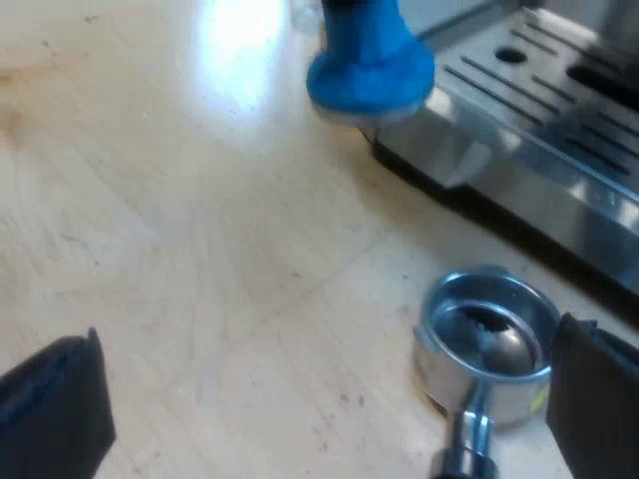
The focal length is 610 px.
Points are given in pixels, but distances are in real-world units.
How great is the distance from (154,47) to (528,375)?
36.4cm

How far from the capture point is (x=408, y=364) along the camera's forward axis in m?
0.28

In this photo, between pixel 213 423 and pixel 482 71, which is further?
pixel 482 71

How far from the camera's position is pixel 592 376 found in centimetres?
9.3

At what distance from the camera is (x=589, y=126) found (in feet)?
1.03

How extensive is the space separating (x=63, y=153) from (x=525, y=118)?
0.880ft

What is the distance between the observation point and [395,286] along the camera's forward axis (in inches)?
12.20

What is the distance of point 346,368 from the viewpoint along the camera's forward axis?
277mm

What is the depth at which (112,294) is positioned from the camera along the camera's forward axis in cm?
30.1

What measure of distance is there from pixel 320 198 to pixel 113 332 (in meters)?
0.14

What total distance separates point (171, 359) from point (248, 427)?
1.95 inches

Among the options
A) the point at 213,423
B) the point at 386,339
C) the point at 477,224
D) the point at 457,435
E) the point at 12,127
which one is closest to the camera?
the point at 457,435

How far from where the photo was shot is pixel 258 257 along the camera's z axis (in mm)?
320

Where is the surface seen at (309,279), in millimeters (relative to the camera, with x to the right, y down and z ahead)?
(-10, 15, 311)

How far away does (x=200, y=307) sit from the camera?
29.7cm

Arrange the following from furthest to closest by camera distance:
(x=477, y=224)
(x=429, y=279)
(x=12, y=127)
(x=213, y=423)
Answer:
1. (x=12, y=127)
2. (x=477, y=224)
3. (x=429, y=279)
4. (x=213, y=423)

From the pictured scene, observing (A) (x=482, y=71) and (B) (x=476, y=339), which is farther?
(A) (x=482, y=71)

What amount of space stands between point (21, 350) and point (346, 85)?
18.8 centimetres

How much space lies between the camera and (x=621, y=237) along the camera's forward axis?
276 millimetres

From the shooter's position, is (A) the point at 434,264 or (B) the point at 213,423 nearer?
(B) the point at 213,423

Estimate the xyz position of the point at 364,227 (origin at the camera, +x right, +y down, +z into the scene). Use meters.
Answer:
(0.020, -0.013, 0.338)

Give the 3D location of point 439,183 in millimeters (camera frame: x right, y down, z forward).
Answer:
(62, -37, 339)

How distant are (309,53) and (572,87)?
200 mm
